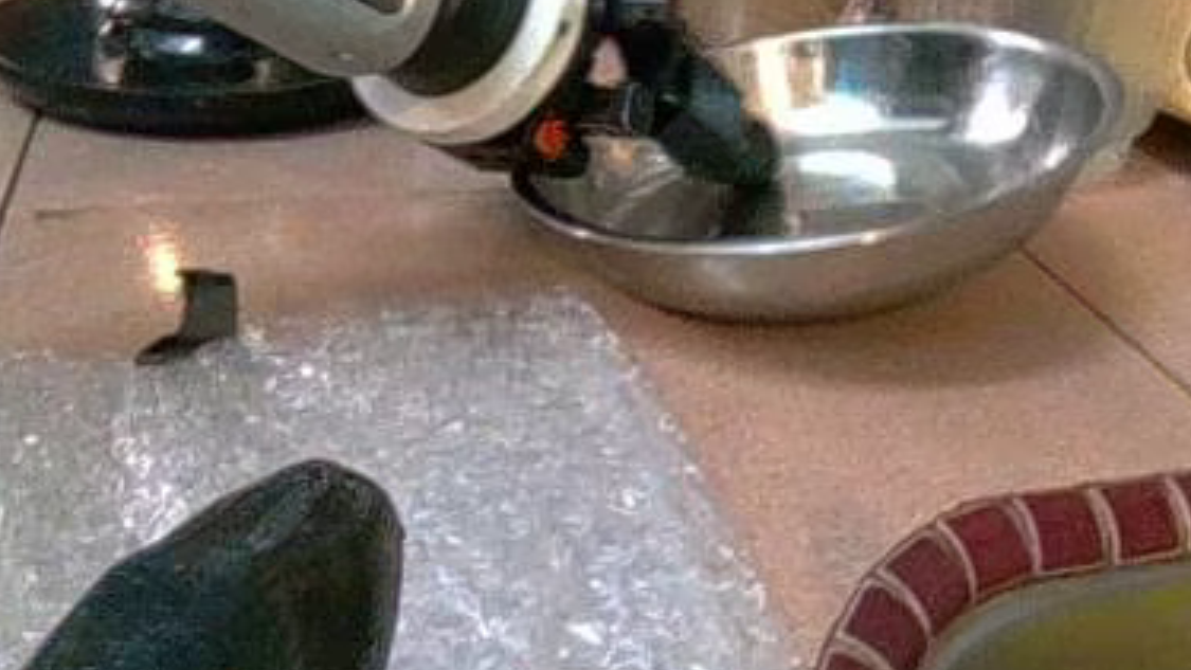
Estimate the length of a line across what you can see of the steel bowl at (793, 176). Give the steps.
Actual size ≈ 14.8 cm
Endpoints: (532, 203), (1098, 146)
Size in the image = √((1098 − 532)² + (203 − 146)²) = 569 px
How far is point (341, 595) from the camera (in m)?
0.086
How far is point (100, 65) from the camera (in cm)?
43.5
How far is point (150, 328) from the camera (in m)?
0.305
